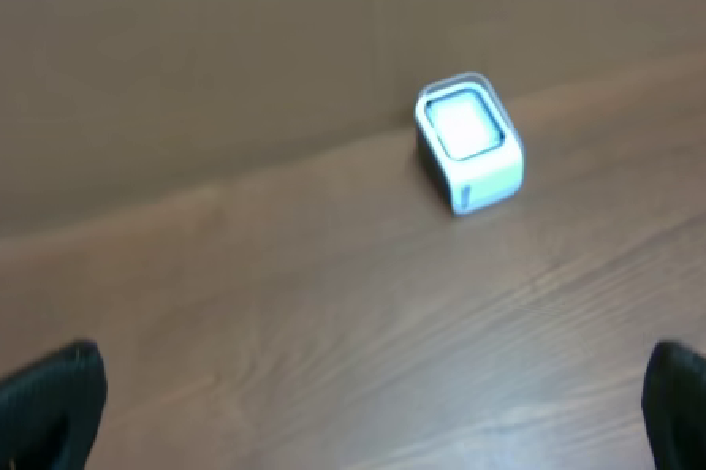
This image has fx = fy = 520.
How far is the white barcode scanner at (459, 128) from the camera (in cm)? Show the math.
Real size ≈ 15.1 cm
Edges: (437, 83), (497, 202)
Size in pixels = √((497 - 437)² + (202 - 83)²) = 133 px
Distance from the camera = focal length × real size / size in pixels = 520 × 15.1 / 133 = 59.0 cm
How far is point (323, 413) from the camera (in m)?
0.46
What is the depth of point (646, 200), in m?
0.57
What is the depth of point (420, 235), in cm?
57.3
